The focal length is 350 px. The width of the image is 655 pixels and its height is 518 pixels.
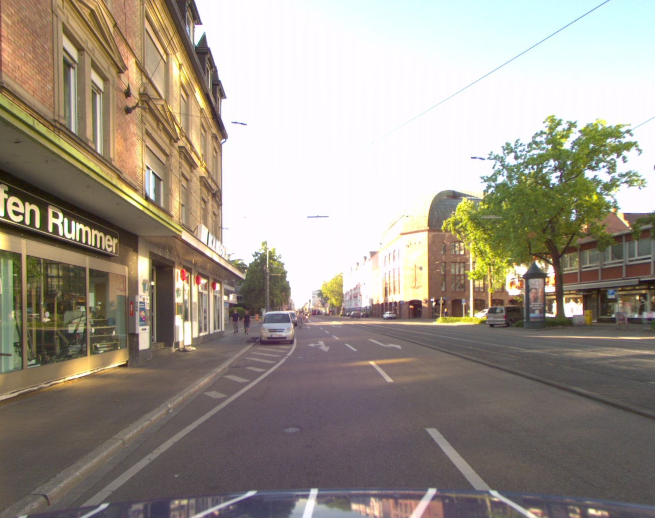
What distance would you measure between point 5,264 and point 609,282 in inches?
1616

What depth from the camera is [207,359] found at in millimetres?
11340

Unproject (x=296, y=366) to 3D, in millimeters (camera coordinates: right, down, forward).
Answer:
(-961, 3228, 10035)

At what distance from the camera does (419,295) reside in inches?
2524

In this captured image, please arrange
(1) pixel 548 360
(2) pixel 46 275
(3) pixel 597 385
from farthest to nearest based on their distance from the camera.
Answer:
(1) pixel 548 360 → (2) pixel 46 275 → (3) pixel 597 385

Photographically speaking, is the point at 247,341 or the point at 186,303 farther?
the point at 247,341

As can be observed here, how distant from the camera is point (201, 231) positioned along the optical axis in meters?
13.4

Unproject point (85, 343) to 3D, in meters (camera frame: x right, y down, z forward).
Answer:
(-5.20, 1.80, 7.08)

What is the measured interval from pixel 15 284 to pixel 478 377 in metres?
9.20

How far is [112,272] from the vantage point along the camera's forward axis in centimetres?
851

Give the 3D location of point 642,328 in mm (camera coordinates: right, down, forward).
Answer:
(23444, 5260, 26479)

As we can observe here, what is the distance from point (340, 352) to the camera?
44.3ft

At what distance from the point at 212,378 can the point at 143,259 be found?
4549 mm

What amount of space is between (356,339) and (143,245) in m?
12.3

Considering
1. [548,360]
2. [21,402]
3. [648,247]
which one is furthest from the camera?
[648,247]

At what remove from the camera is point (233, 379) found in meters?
8.34

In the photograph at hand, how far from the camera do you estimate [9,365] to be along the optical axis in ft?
17.7

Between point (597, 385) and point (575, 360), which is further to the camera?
point (575, 360)

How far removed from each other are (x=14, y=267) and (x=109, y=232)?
3.11m

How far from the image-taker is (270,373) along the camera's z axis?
29.5 ft

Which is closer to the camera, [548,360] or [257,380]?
[257,380]

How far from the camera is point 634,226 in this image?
2582cm

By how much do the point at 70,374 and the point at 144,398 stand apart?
1.67m
